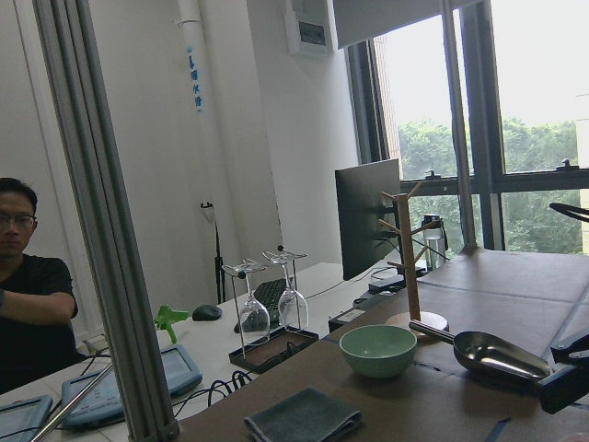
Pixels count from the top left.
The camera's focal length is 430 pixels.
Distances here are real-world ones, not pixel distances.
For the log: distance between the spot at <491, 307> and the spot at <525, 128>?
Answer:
My estimate is 2035 millimeters.
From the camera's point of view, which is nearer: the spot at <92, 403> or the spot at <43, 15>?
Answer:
Should be the spot at <43, 15>.
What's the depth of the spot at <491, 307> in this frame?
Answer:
Roughly 982 millimeters.
